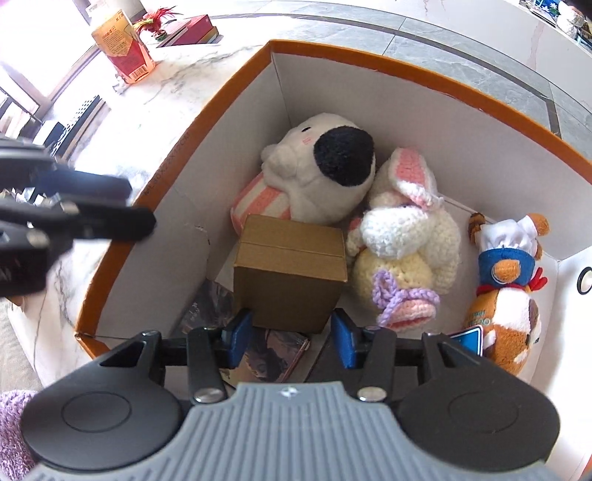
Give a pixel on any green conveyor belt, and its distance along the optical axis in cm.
I can't spot any green conveyor belt.

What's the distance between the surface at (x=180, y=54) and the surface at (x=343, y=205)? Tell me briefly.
Approximately 40.2 cm.

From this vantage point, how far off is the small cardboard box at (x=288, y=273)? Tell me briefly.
Somewhere near 10.5 cm.

